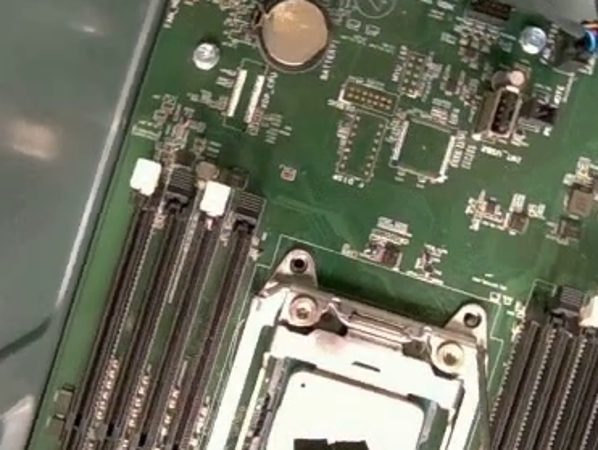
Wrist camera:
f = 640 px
Work out how far the surface at (x=545, y=76) is from the camera's viewpoint. Answer in meters. Roughly is fine. Number only.
0.20

distance from camera to the surface at (x=590, y=36) (meters)? Roughly is fine. Number only.
0.17

The surface at (x=297, y=383) — depth (meters)? Roughly is fine. Number only.
0.19

